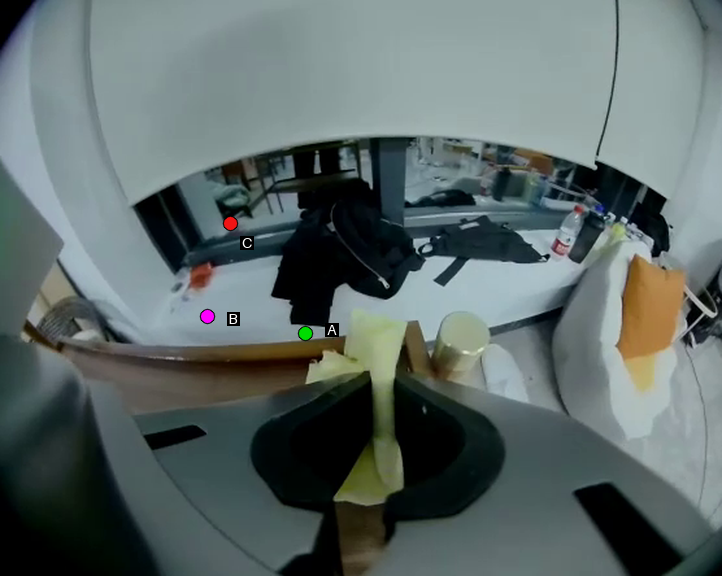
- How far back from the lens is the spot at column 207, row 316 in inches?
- 22 inches.
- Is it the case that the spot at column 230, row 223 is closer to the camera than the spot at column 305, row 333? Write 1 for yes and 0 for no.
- 0
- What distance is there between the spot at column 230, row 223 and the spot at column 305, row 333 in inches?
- It comes to 37 inches.
